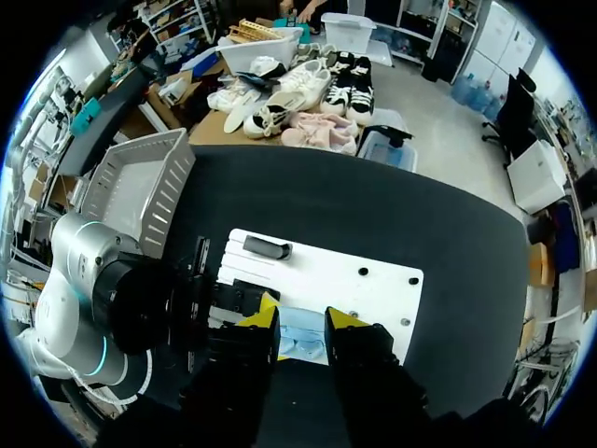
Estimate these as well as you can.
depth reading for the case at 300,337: 13.2 cm.
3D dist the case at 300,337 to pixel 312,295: 12.5 cm.
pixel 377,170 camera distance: 31.3 cm.
